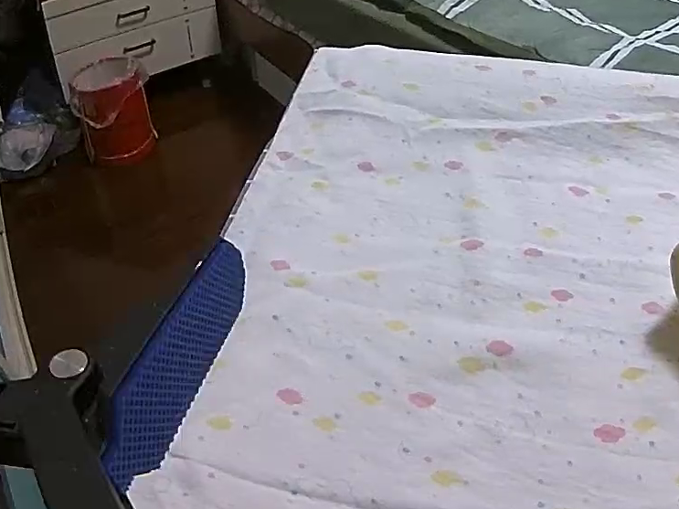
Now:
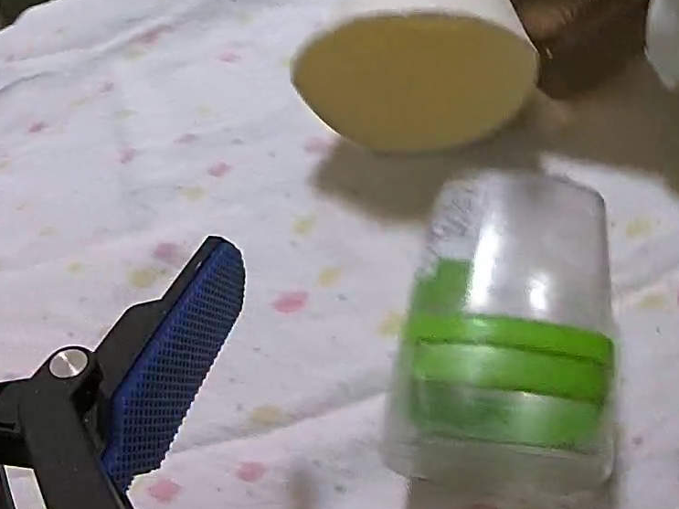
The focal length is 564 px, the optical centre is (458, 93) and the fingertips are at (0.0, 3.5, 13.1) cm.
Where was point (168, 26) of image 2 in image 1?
[523, 135]
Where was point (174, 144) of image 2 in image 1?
[519, 253]
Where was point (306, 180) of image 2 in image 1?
[641, 336]
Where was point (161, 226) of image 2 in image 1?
[497, 324]
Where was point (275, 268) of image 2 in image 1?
[600, 401]
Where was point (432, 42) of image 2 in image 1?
out of view
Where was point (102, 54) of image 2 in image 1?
[453, 131]
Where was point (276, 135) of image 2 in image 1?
[618, 285]
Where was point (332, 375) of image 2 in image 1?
[630, 503]
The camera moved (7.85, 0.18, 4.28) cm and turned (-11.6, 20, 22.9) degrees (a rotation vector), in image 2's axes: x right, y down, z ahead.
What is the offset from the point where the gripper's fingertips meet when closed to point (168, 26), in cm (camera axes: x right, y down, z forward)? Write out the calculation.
In image 1: (523, 135)
Lens distortion: too large to triangulate
Depth by eye ≈ 27.9 cm
Right of the camera ≈ -16.0 cm
Down from the camera ≈ -3.7 cm
Offset = (right, down, depth) − fingertips = (-16.0, -3.7, 27.9) − (0.0, 3.5, 13.1) = (-16.0, -7.2, 14.8) cm
Between the fingers? no
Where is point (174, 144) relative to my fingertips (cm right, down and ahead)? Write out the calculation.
In image 1: (519, 253)
Lens distortion: too large to triangulate
Depth by eye ≈ 21.9 cm
Right of the camera ≈ -12.2 cm
Down from the camera ≈ 2.2 cm
Offset = (right, down, depth) − fingertips = (-12.2, 2.2, 21.9) − (0.0, 3.5, 13.1) = (-12.2, -1.3, 8.8) cm
Between the fingers? no
